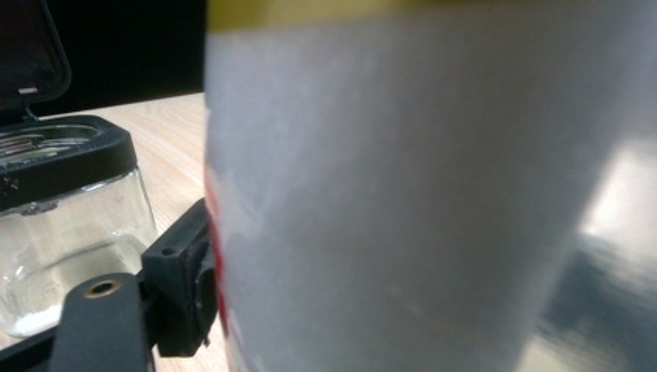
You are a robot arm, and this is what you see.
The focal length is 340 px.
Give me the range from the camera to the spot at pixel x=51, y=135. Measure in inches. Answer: 6.9
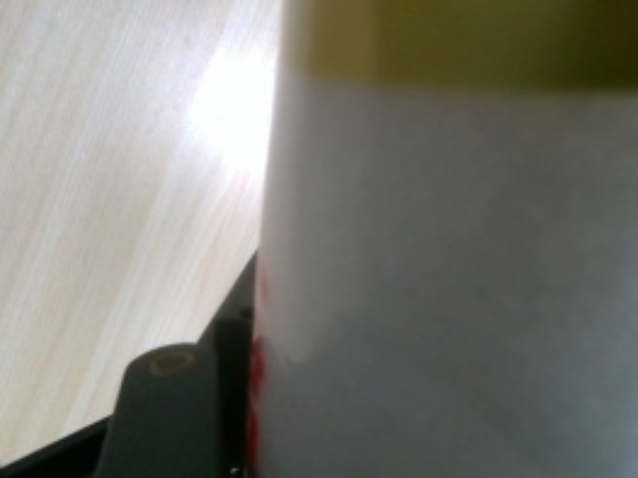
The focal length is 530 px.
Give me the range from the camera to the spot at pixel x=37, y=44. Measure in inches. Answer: 6.7
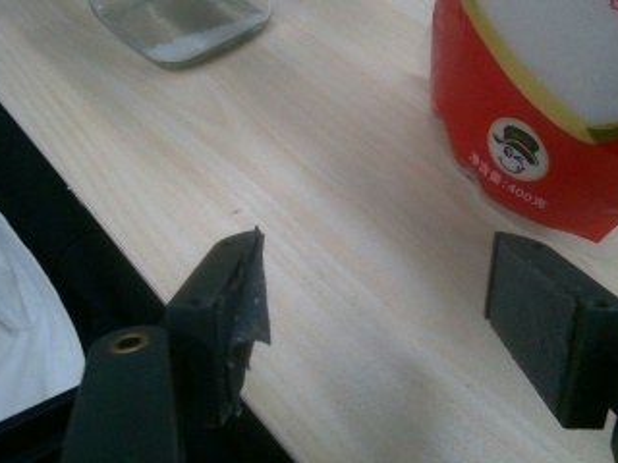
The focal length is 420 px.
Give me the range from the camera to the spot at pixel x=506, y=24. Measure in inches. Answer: 4.3
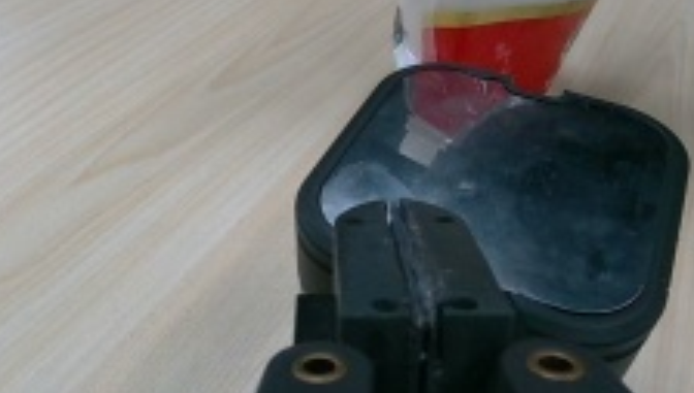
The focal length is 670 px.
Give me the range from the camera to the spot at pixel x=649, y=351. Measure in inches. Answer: 8.8
